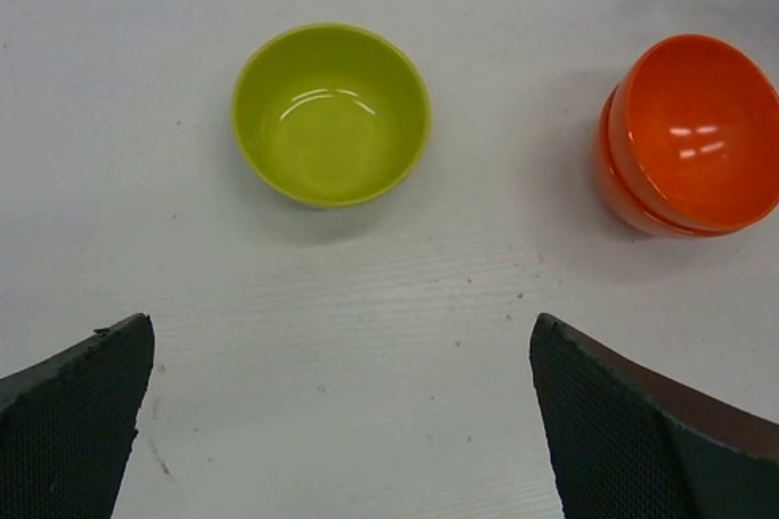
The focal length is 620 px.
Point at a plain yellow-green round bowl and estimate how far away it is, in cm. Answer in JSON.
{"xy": [332, 103], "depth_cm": 39.5}
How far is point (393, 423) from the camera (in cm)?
36.1
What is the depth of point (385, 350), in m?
0.371
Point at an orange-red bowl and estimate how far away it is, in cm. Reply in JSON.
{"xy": [698, 130], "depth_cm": 38.1}
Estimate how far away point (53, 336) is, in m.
0.356
